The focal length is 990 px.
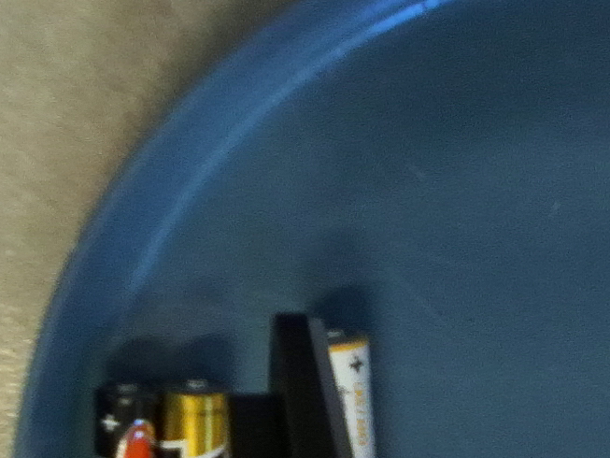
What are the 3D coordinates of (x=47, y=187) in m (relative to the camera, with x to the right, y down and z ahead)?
(-0.055, -0.009, 0.206)

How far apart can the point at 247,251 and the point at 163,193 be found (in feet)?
0.076

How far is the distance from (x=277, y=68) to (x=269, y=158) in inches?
0.75

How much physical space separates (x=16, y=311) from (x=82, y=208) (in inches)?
1.07

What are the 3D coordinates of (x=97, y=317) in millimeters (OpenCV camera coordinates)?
(-43, 18, 198)

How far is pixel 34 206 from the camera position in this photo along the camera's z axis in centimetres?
20.6

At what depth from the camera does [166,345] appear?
20.7 cm

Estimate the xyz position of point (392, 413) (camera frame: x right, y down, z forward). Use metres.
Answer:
(0.019, 0.040, 0.213)

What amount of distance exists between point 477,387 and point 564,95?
6.3cm

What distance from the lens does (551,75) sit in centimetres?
20.7

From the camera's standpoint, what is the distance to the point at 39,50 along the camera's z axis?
203mm

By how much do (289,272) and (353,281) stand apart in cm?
1.4

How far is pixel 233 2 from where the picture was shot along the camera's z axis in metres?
0.204

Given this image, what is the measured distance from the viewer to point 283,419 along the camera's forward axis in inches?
4.75

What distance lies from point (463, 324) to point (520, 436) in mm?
28

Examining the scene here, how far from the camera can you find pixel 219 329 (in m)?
0.208

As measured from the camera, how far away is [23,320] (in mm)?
208

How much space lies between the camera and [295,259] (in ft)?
0.680
